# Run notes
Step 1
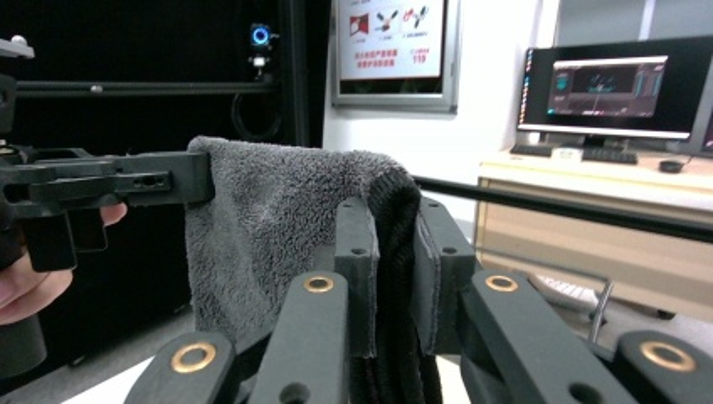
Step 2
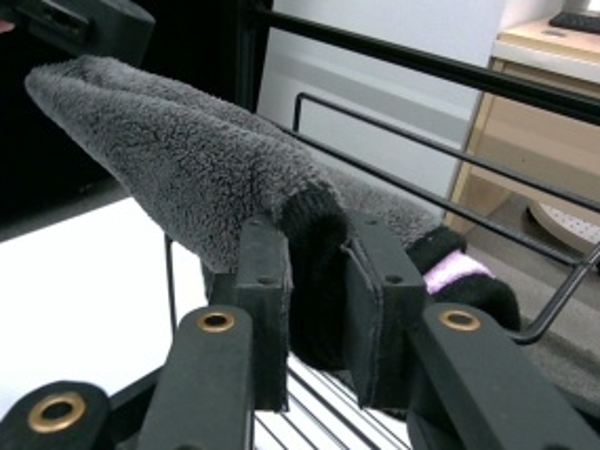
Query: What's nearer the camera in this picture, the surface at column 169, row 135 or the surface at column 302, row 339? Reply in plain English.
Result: The surface at column 302, row 339 is nearer.
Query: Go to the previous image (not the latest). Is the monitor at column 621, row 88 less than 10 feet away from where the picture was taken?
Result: yes
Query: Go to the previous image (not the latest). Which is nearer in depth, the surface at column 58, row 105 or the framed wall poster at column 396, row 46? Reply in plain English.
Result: The surface at column 58, row 105.
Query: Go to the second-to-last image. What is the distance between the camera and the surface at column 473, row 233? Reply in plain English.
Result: Depth: 4.9 feet.
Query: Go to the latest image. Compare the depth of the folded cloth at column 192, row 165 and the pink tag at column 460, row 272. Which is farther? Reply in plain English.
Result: The folded cloth is more distant.
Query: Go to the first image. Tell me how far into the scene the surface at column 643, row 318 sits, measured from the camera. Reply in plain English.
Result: I'd say 5.3 feet.
